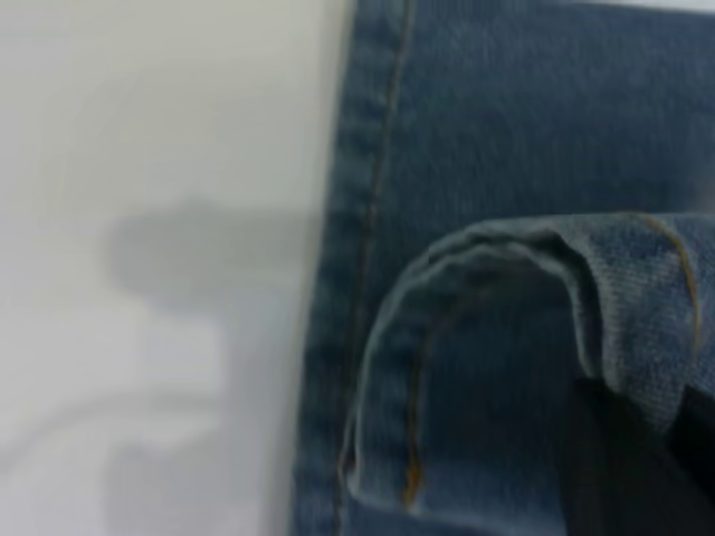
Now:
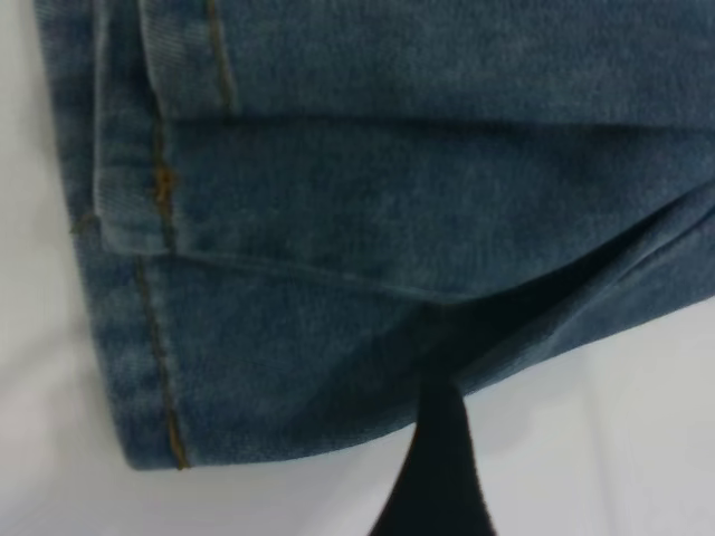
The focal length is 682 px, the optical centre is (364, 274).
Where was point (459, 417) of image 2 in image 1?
on the gripper
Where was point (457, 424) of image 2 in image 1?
on the gripper
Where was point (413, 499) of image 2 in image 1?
on the gripper
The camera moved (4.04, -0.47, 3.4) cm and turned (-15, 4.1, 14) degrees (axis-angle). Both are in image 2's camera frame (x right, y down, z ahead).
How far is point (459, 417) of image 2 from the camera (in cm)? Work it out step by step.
Match in image 1: it moves with the camera, so can't triangulate
Depth by eye ≈ 10.9 cm
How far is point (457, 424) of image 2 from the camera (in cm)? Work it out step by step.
Match in image 1: it moves with the camera, so can't triangulate
Depth by eye ≈ 11.0 cm
